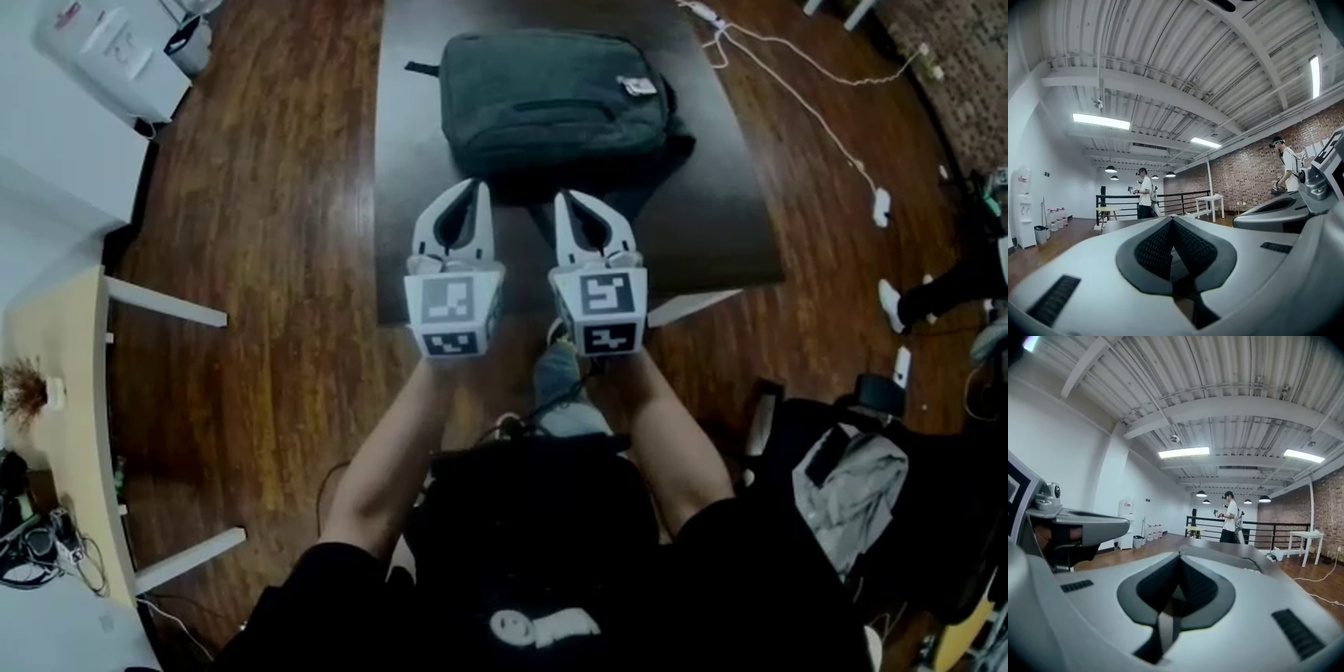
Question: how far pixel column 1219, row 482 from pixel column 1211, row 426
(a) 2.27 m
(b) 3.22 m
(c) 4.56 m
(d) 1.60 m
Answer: (b)

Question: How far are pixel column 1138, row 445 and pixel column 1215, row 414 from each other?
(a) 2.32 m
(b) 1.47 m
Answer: (a)

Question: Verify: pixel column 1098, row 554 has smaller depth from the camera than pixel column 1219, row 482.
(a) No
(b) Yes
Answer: (b)

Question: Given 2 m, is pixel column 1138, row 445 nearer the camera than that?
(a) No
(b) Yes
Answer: (a)

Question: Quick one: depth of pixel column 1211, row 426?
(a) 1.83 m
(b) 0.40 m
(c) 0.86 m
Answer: (a)

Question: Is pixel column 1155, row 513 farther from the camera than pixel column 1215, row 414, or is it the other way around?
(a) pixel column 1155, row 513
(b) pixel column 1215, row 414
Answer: (a)

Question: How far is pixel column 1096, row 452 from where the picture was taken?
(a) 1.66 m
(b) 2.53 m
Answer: (a)

